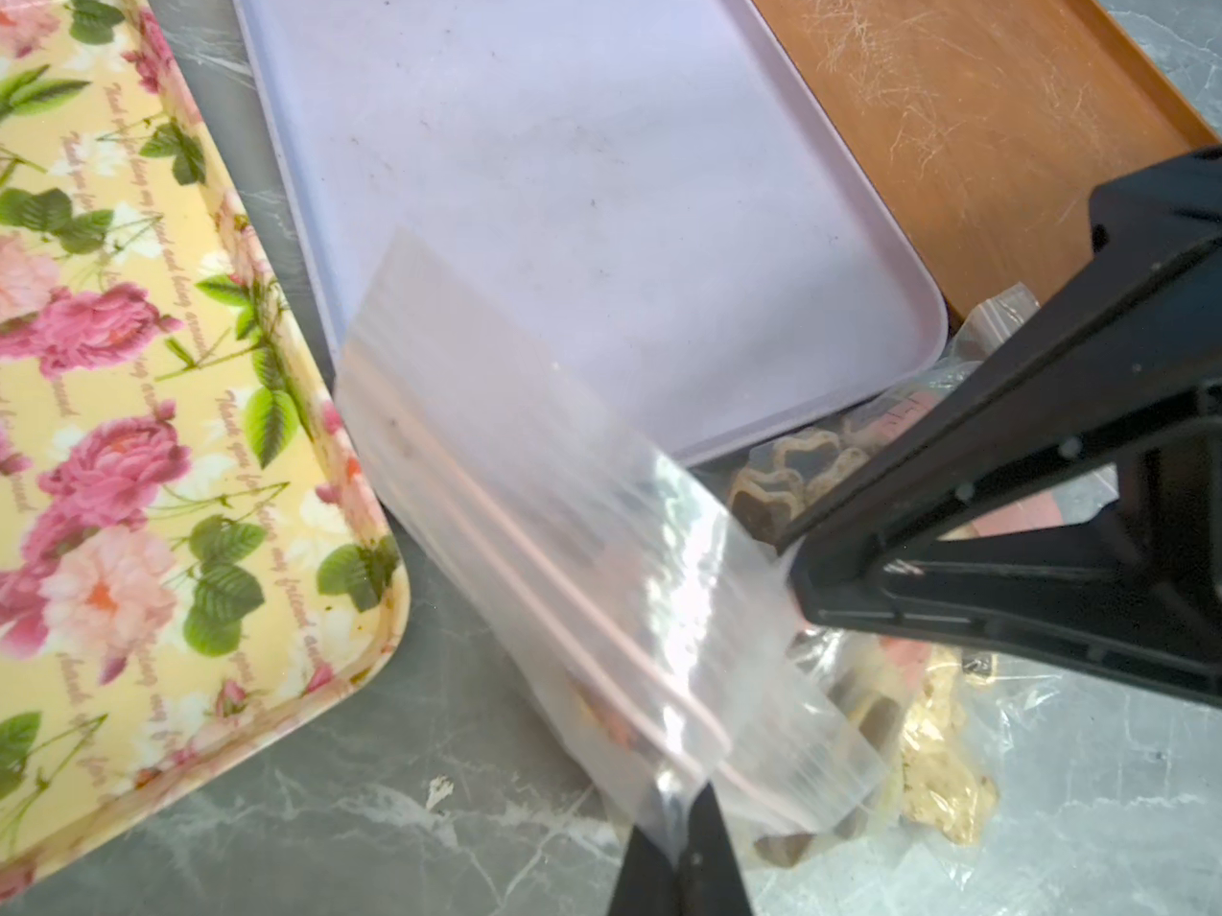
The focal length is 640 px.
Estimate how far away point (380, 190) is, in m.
0.241
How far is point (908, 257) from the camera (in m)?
0.270
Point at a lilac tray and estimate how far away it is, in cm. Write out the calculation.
Pixel: (539, 97)
Opposite edges: (296, 220), (803, 83)
Span in pixels = √((803 - 296)² + (220 - 83)²) = 525 px
Physical span ≈ 22.3 cm
Distance from the camera = focal length · physical span / span in pixels = 640 · 22.3 / 525 = 27.2 cm
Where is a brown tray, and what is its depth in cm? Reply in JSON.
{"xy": [993, 102], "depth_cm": 33.8}
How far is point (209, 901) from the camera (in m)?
0.152
